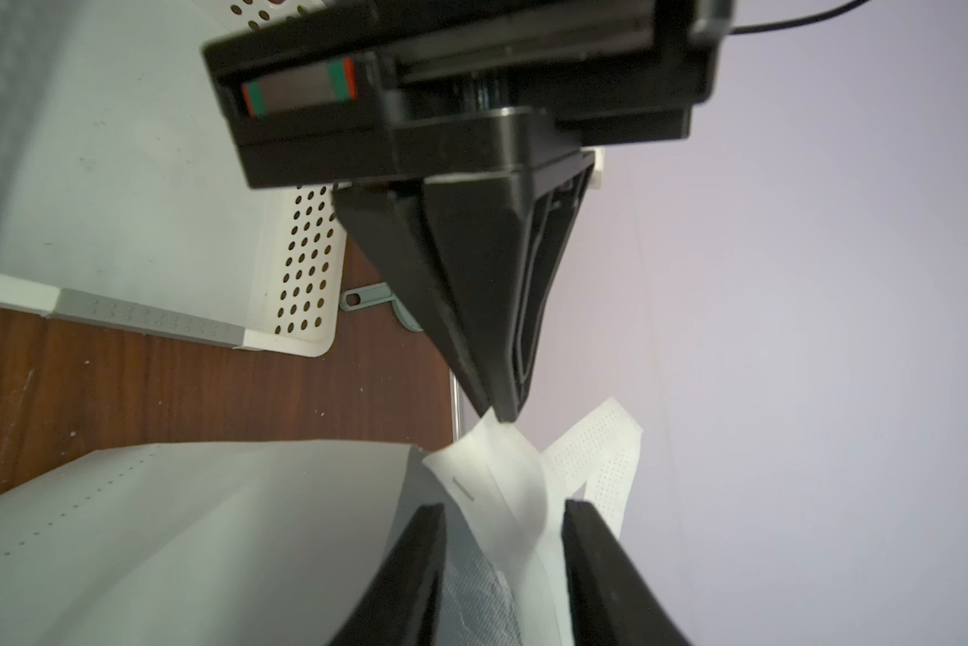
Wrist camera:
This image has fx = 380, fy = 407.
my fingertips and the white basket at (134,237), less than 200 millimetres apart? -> No
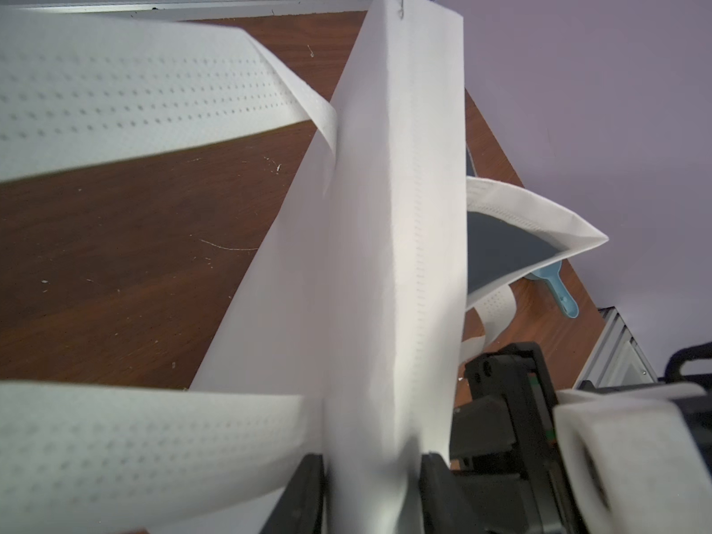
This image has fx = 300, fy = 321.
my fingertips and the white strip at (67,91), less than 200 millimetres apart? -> Yes
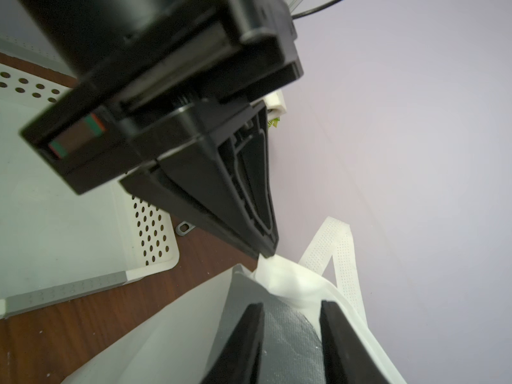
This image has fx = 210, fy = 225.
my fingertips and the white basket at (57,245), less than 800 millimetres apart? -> Yes
